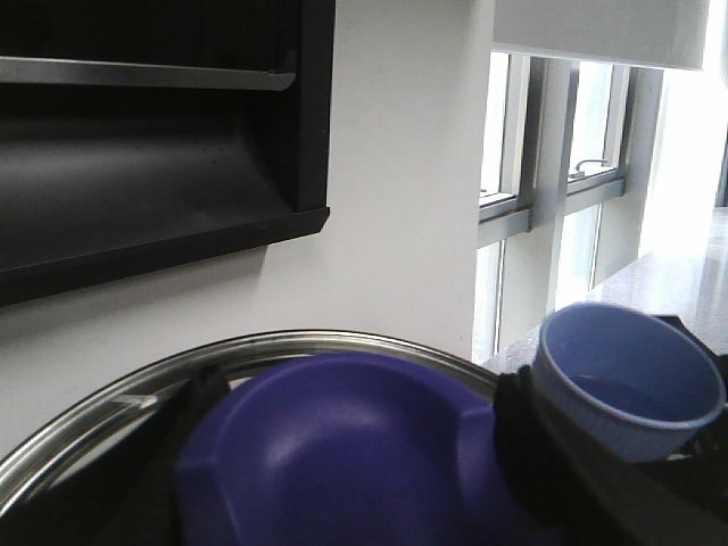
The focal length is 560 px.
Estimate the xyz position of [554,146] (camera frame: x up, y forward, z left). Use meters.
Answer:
(0.295, 1.597, -0.539)

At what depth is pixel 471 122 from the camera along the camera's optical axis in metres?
0.725

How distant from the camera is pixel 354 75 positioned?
54.7 centimetres

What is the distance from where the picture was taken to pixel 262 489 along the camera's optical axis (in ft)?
0.304

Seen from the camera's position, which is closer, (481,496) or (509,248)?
(481,496)

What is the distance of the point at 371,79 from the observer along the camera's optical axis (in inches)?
22.32

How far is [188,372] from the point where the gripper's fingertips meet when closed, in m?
0.080

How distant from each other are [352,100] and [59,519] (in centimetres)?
52.1

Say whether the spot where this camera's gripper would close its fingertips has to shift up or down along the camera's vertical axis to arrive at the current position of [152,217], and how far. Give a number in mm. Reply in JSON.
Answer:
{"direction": "up", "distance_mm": 54}

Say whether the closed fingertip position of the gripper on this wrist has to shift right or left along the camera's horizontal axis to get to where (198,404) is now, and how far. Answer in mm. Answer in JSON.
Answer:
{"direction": "left", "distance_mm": 27}

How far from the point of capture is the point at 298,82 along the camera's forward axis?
0.408m

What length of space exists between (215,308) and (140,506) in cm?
42.0

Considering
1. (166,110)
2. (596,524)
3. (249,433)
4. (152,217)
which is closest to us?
(596,524)

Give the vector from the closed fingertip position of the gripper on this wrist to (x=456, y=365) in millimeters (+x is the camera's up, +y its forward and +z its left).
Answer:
(-5, 66, -30)

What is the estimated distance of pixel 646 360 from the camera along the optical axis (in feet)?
0.995

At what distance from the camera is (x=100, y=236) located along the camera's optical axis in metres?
0.336

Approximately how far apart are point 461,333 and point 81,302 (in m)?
0.555

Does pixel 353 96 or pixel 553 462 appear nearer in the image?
pixel 553 462

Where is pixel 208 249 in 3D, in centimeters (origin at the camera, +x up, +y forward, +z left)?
(0.0, 38.7, 10.7)

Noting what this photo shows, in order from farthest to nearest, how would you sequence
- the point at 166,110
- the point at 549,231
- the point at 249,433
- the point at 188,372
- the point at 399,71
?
1. the point at 549,231
2. the point at 399,71
3. the point at 166,110
4. the point at 188,372
5. the point at 249,433

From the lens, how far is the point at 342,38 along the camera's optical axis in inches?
20.68

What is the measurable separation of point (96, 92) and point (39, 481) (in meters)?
0.278

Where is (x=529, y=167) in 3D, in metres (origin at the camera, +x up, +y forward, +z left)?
(0.241, 1.644, -0.482)

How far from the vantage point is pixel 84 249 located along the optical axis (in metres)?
0.326

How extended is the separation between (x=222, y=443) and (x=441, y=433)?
0.040m

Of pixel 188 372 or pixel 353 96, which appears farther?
pixel 353 96

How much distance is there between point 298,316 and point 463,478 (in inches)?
18.31
